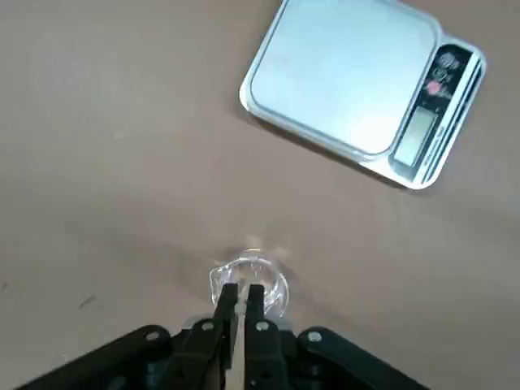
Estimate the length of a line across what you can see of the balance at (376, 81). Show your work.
Actual span ≈ 19.9 cm
Endpoints: (268, 30), (462, 121)
Apparent span = √((462 - 268)² + (121 - 30)²) = 214 px
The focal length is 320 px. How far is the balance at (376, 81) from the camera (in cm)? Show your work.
Depth = focal length × actual span / apparent span = 320 × 19.9 / 214 = 29.8 cm
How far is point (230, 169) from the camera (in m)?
0.32
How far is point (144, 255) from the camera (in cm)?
31.5
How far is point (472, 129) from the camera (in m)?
0.31
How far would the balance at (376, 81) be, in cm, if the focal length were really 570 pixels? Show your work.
Depth = focal length × actual span / apparent span = 570 × 19.9 / 214 = 53.0 cm
